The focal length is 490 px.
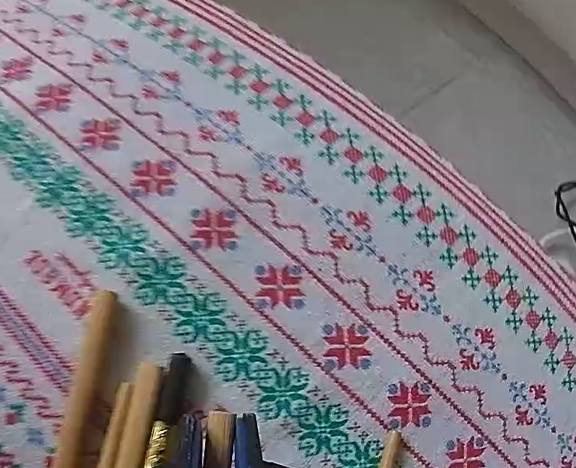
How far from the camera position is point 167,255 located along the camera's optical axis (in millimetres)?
150

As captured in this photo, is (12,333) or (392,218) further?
(392,218)

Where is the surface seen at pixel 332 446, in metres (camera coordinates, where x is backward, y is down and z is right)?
(-0.135, 0.061, 0.014)

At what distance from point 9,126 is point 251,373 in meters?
0.126

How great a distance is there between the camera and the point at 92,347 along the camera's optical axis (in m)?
0.131

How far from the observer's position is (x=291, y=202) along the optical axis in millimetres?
163

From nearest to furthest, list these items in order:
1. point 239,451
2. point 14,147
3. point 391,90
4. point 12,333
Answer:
point 239,451 → point 12,333 → point 14,147 → point 391,90

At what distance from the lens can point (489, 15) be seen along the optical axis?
1.938ft

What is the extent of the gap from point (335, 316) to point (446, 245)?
4.9cm

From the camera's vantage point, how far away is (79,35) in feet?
0.599

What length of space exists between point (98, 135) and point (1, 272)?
0.058 m

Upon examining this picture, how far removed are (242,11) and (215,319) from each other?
1.642 ft

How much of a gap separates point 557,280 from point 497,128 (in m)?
0.420

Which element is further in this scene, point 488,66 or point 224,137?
point 488,66

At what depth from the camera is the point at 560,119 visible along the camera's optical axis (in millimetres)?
570

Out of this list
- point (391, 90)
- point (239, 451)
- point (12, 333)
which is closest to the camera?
point (239, 451)

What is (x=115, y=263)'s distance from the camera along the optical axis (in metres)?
0.146

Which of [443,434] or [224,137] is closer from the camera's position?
[443,434]

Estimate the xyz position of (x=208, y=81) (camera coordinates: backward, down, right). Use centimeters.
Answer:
(-17.9, -5.8, -2.8)

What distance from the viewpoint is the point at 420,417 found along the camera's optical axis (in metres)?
0.142

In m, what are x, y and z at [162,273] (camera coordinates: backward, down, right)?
(-0.147, 0.012, -0.038)

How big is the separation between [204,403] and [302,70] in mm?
130

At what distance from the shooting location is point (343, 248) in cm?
16.0
